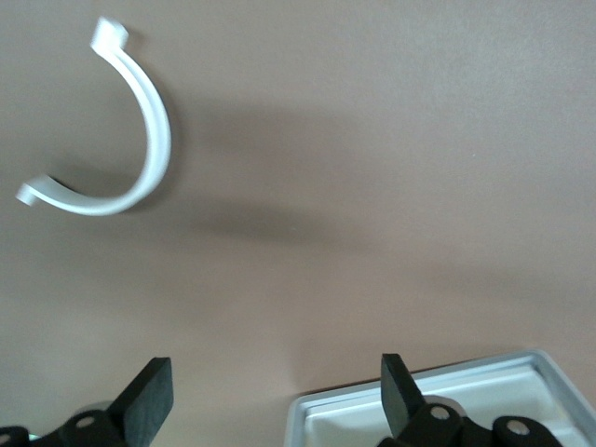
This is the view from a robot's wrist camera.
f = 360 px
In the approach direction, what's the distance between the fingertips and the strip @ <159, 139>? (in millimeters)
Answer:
Close to 165 millimeters.
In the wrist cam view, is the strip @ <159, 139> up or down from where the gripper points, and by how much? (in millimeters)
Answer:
You need 126 millimeters up.
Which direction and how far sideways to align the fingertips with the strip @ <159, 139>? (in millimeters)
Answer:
Something like 115 millimeters to the left.
